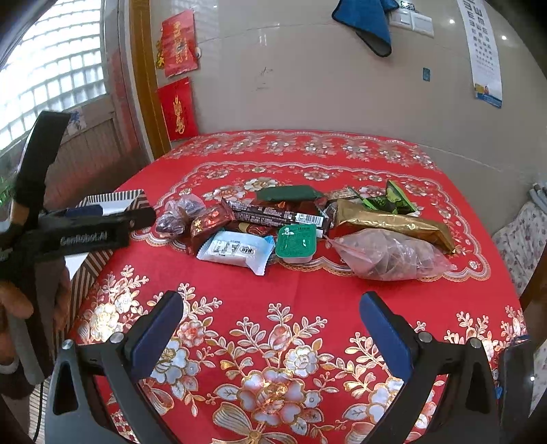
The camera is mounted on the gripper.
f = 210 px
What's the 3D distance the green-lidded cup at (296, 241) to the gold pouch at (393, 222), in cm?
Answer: 12.3cm
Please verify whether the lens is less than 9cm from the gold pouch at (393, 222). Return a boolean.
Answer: false
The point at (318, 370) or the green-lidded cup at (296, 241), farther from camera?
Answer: the green-lidded cup at (296, 241)
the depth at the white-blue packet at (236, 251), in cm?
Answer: 22.2cm
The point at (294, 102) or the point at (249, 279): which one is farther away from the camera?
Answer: the point at (294, 102)
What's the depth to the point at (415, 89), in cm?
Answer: 45.1cm
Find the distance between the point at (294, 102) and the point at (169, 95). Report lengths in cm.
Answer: 51.5cm
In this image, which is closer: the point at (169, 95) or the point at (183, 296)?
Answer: the point at (183, 296)
